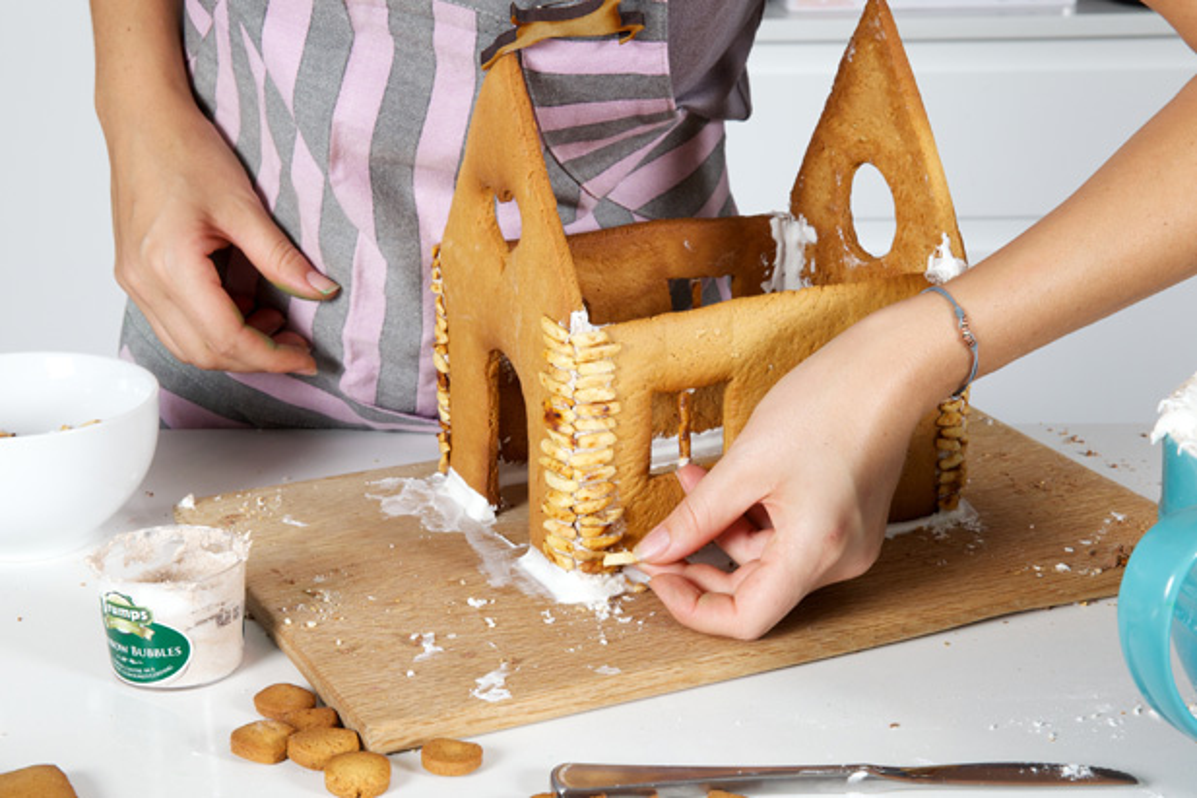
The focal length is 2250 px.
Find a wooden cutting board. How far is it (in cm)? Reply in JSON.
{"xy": [559, 663], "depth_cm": 80.8}
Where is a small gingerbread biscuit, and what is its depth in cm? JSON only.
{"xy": [321, 746], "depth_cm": 76.2}
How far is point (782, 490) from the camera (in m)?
0.807
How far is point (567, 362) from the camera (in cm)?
83.4
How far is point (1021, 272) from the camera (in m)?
0.827
